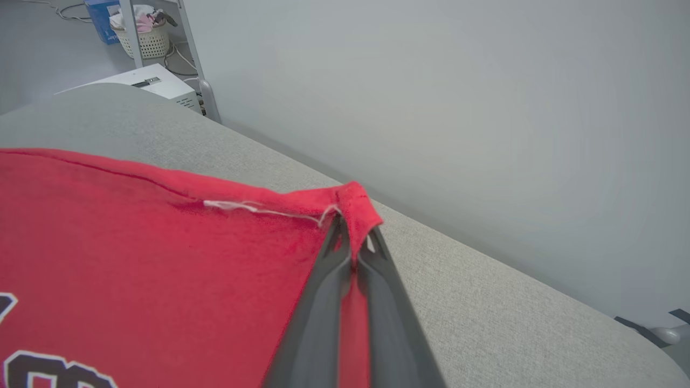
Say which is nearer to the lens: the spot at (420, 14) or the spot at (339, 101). Measured from the camera, the closer of the spot at (420, 14) and the spot at (339, 101) is the spot at (420, 14).
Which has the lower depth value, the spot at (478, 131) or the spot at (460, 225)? Of the spot at (478, 131) and the spot at (460, 225), the camera is closer to the spot at (478, 131).
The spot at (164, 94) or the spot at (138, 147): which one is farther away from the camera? Out of the spot at (164, 94) and the spot at (138, 147), the one further from the camera is the spot at (164, 94).
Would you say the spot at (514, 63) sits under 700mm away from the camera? Yes
